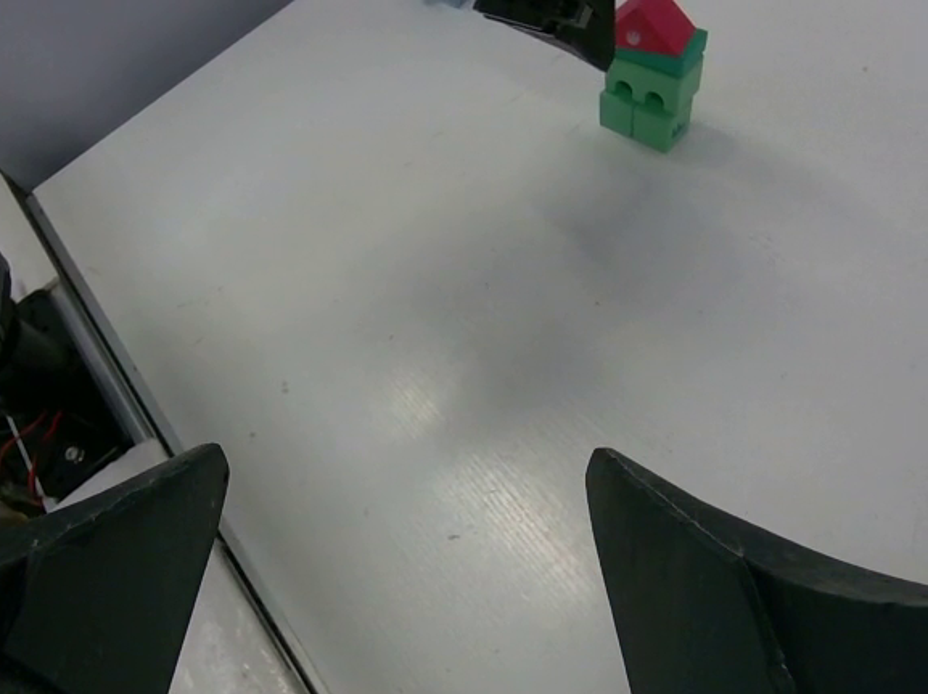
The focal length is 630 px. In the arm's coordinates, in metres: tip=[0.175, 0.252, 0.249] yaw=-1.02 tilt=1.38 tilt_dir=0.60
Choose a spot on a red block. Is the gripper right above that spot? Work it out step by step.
Red block: pixel (650, 24)
Spot straight below the gripper: (526, 613)
Offset right in the picture ≈ 0.115 m
Offset up in the picture ≈ 0.331 m
Picture right, in the arm's axes = (cos(yaw), sin(yaw)) = (cos(-1.02), sin(-1.02)) = (0.523, -0.852)
Picture up, in the arm's axes = (-sin(yaw), cos(yaw)) = (0.852, 0.523)
Move = offset right × picture right + offset up × picture up = 0.115 × (0.523, -0.852) + 0.331 × (0.852, 0.523) = (0.342, 0.075) m
Target = tip + move = (0.175, 0.252) + (0.342, 0.075) = (0.517, 0.327) m
Distance to move = √(0.342² + 0.075²) = 0.350 m
Lined up (within 0.02 m)? 0.350 ≥ 0.02, so no
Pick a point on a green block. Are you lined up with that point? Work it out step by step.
Green block: pixel (658, 89)
Spot straight below the gripper: (526, 613)
Offset right in the picture ≈ 0.120 m
Offset up in the picture ≈ 0.324 m
Picture right, in the arm's axes = (cos(yaw), sin(yaw)) = (cos(-1.02), sin(-1.02)) = (0.523, -0.852)
Picture up, in the arm's axes = (-sin(yaw), cos(yaw)) = (0.852, 0.523)
Move = offset right × picture right + offset up × picture up = 0.120 × (0.523, -0.852) + 0.324 × (0.852, 0.523) = (0.339, 0.067) m
Target = tip + move = (0.175, 0.252) + (0.339, 0.067) = (0.514, 0.319) m
Distance to move = √(0.339² + 0.067²) = 0.346 m
Lined up (within 0.02 m)? 0.346 ≥ 0.02, so no
